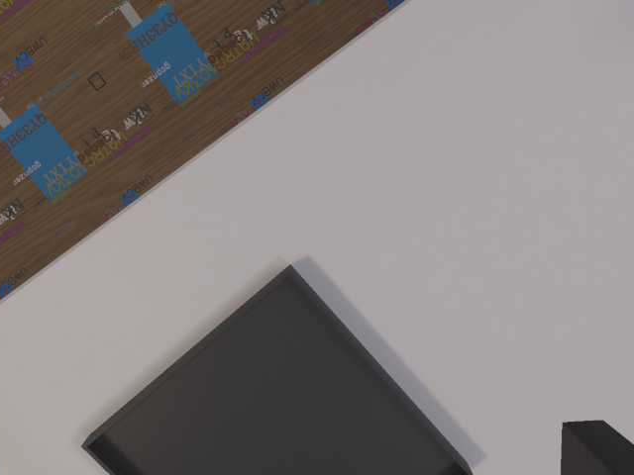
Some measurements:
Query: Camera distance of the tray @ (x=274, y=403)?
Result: 309 millimeters.
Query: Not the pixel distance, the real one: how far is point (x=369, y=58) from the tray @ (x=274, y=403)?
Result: 186 millimeters.
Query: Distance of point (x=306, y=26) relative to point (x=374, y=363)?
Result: 831 millimeters.
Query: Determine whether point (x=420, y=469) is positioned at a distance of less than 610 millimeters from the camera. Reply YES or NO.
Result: YES.
